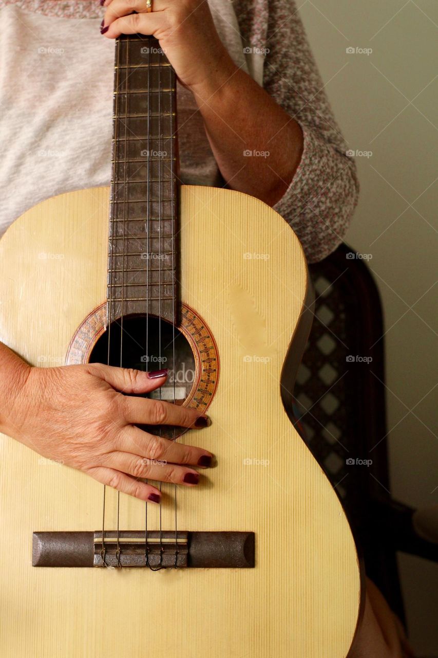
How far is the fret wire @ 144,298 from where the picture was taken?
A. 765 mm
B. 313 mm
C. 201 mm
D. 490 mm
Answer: A
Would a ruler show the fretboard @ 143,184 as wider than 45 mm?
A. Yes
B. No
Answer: A
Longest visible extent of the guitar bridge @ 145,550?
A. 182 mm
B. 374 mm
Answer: A
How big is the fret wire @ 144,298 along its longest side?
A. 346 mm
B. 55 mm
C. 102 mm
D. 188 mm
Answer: B
